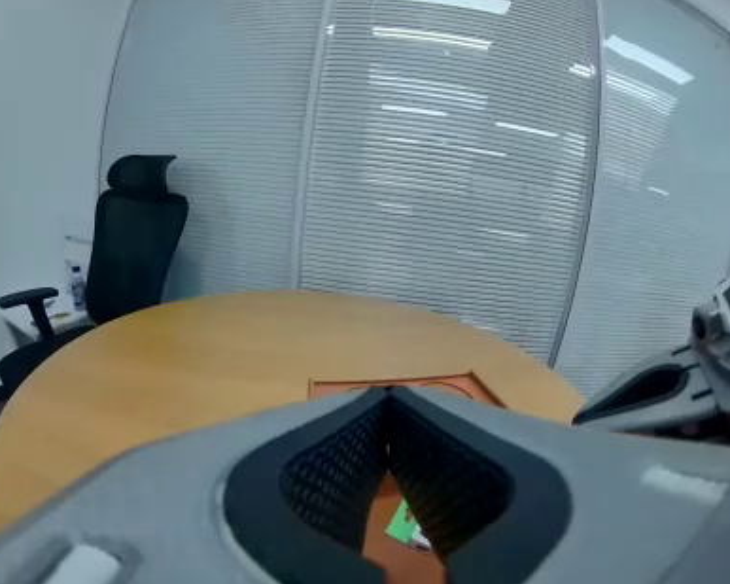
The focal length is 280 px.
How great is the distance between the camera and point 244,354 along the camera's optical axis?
21.65 inches

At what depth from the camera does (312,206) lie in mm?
1010

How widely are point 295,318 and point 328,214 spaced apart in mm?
441

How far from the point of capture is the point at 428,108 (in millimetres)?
852

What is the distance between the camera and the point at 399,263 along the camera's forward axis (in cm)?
103.0

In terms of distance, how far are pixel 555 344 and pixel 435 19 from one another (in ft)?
4.53

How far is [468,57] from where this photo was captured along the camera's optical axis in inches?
30.36

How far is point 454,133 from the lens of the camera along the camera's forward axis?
866mm

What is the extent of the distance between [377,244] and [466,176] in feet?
1.33

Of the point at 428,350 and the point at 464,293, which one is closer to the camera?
the point at 428,350

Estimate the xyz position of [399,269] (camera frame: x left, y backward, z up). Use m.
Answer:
(-0.127, -1.036, 0.082)

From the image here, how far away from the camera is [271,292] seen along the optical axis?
0.92 m

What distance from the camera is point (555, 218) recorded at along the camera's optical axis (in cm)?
90.0

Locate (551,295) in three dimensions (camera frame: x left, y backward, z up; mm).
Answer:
(-726, -988, -33)

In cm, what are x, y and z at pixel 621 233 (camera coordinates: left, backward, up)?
(-102.3, -86.7, 20.3)

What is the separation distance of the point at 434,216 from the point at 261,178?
2.186ft

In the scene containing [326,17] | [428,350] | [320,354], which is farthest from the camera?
[326,17]

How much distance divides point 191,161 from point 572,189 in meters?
1.52

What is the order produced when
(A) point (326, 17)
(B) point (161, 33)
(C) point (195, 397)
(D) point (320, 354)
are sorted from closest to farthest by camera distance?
(C) point (195, 397) → (D) point (320, 354) → (A) point (326, 17) → (B) point (161, 33)

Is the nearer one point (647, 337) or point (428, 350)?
point (428, 350)

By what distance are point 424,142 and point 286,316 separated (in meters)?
0.73

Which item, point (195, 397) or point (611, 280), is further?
point (611, 280)

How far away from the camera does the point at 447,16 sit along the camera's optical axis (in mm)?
727
